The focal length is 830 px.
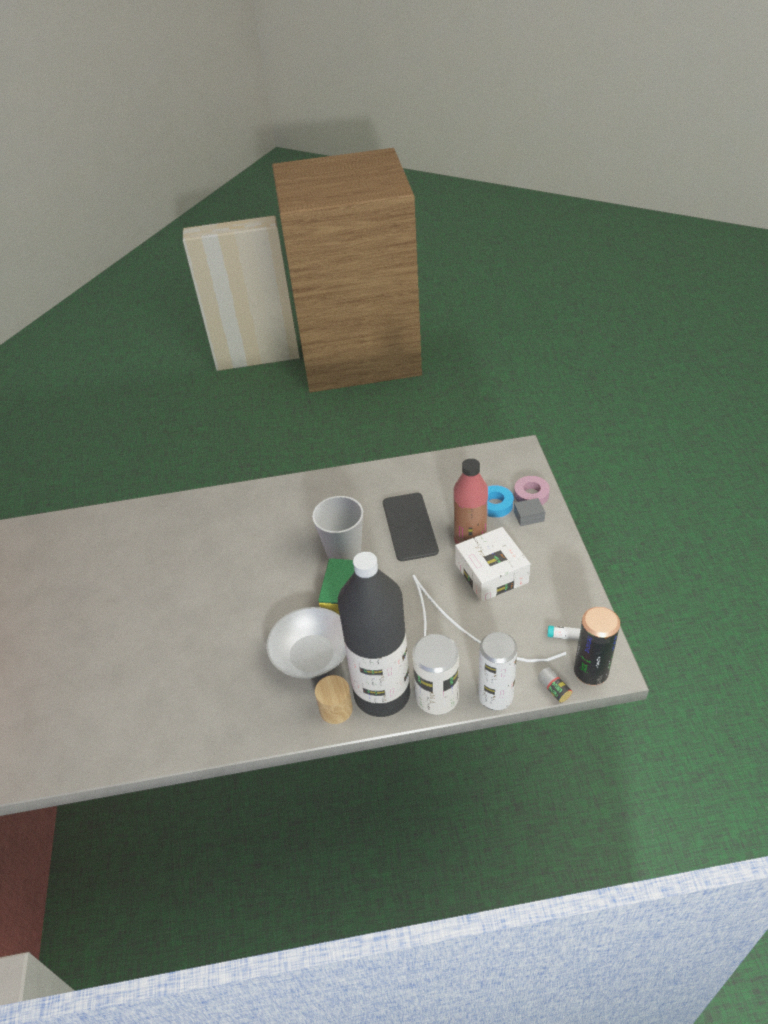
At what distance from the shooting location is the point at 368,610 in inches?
42.65

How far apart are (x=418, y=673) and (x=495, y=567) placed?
0.885ft

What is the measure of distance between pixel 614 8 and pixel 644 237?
89.3 centimetres

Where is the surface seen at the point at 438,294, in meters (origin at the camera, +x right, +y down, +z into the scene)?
(0.223, -0.891, 3.416)

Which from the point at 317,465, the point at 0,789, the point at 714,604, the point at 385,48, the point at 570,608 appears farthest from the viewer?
the point at 385,48

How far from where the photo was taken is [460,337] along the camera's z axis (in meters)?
3.195

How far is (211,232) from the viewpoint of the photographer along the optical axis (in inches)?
109.64

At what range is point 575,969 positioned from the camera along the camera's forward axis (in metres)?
1.002

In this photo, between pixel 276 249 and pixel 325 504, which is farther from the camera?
pixel 276 249

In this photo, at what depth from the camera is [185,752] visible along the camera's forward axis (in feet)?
4.062

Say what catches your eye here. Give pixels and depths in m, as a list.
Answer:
- cylinder (334, 699): 1.222 m

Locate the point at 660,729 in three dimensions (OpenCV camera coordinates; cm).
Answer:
(66.6, 52.4, 200.9)

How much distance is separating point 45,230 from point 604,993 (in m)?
3.355

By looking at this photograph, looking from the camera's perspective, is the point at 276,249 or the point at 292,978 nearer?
the point at 292,978

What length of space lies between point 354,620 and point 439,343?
2.240 metres

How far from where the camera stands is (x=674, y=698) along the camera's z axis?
6.771 ft

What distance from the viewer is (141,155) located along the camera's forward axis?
3.730m

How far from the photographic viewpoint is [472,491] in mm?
1377
